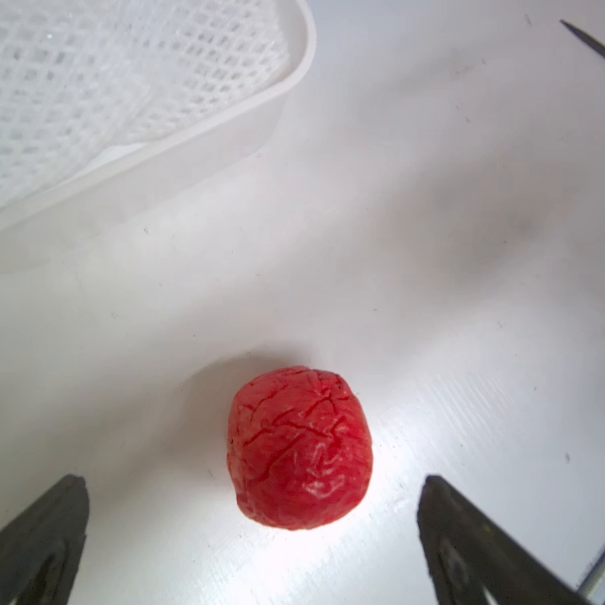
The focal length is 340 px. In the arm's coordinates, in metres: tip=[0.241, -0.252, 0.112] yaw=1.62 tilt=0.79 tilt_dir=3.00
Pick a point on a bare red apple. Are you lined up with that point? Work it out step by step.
Bare red apple: pixel (299, 447)
Where the gripper would land if lowered vertically: (229, 461)
Offset right in the image ~ 0.027 m
Offset up in the image ~ 0.007 m
Image right, in the arm's axes = (cos(yaw), sin(yaw)) = (cos(1.62), sin(1.62)) = (-0.049, 0.999)
Image up, in the arm's axes = (-sin(yaw), cos(yaw)) = (-0.999, -0.049)
Move = offset right * image right + offset up * image up = 0.027 * (-0.049, 0.999) + 0.007 * (-0.999, -0.049) = (-0.008, 0.027) m
Goal = tip + move = (0.241, -0.252) + (-0.008, 0.027) = (0.233, -0.225) m
Distance to move = sqrt((-0.008)**2 + 0.027**2) = 0.028 m
Lined up (within 0.02 m)? 0.028 >= 0.02, so no
